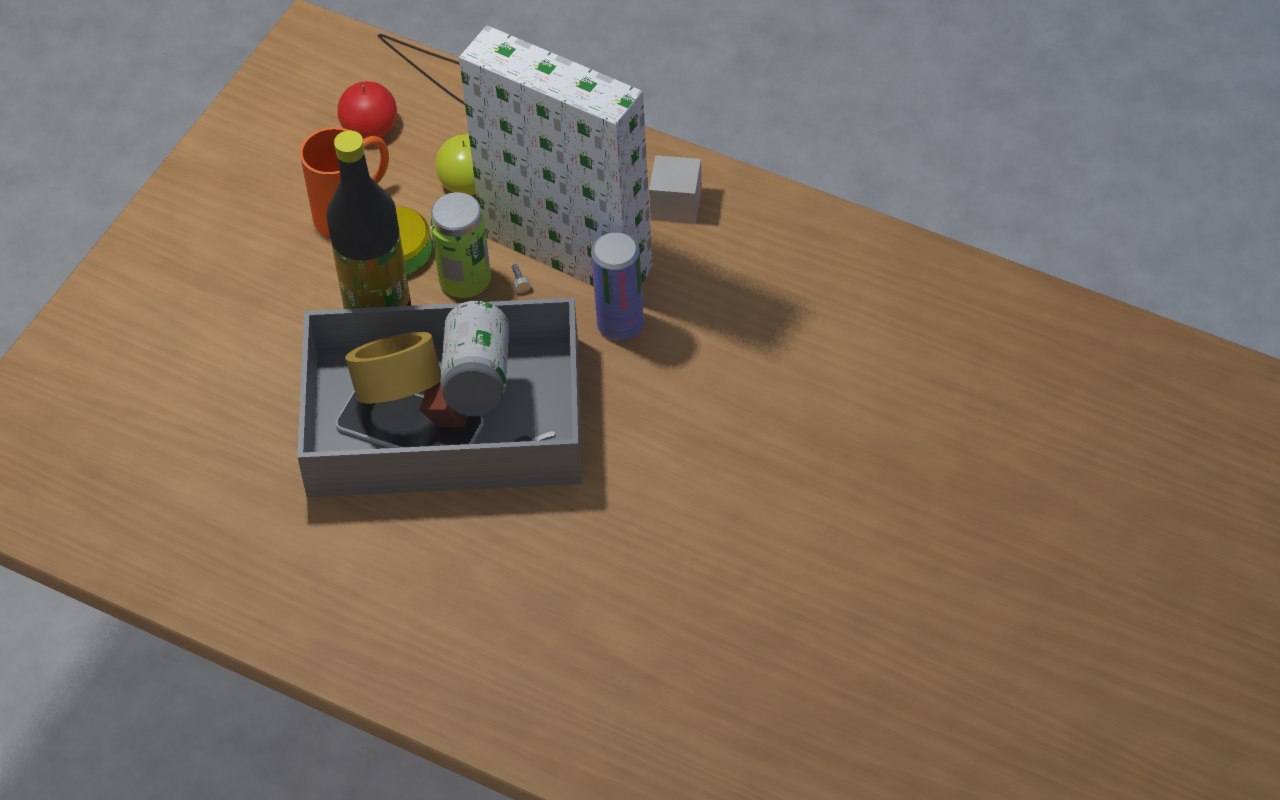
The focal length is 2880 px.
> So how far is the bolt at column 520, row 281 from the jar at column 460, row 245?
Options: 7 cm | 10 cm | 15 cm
10 cm
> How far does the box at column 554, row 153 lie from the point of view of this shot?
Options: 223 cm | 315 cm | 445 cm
315 cm
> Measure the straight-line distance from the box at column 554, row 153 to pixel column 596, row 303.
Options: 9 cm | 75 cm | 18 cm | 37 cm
18 cm
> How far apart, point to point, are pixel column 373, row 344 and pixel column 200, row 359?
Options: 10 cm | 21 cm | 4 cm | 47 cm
21 cm
